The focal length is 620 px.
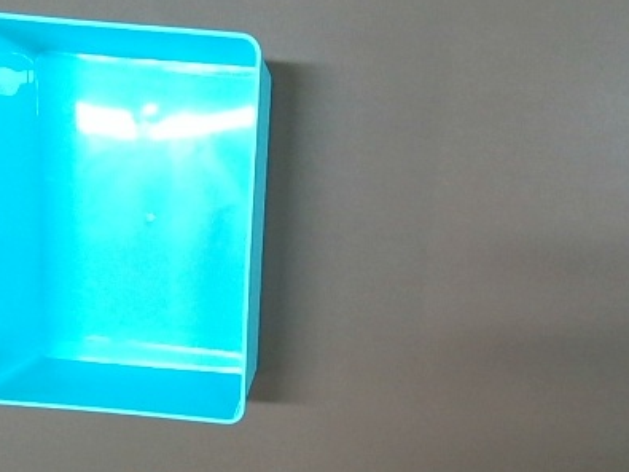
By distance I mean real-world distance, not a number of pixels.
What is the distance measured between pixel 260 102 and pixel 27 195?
0.816 feet

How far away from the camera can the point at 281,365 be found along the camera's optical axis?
2.053ft

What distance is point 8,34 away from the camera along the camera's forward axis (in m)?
0.550

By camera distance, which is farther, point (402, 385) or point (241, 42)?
point (402, 385)

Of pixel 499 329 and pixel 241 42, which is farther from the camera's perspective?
pixel 499 329

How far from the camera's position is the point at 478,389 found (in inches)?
23.87

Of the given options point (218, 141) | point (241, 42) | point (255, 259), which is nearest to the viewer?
point (241, 42)

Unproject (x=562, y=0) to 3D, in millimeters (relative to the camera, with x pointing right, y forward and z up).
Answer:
(230, 568, 217)

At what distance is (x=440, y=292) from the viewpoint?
60.3 cm

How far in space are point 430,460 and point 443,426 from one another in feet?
0.129

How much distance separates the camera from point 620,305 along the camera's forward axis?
1.916ft

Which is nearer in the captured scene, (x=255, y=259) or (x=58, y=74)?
(x=255, y=259)

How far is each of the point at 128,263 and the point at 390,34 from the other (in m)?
0.336

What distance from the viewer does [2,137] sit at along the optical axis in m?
0.576

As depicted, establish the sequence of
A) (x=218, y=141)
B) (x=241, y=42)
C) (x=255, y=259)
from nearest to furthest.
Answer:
(x=241, y=42) → (x=255, y=259) → (x=218, y=141)

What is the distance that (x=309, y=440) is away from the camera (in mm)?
630

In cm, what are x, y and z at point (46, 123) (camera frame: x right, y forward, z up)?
(-25.2, 62.7, 10.5)

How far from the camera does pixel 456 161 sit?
23.25 inches

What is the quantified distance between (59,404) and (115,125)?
26.2 centimetres

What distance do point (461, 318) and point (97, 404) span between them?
0.346 metres

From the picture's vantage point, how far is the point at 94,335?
2.104ft

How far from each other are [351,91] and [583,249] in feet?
0.893

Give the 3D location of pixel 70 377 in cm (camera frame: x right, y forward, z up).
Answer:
(-23.1, 60.3, -13.5)
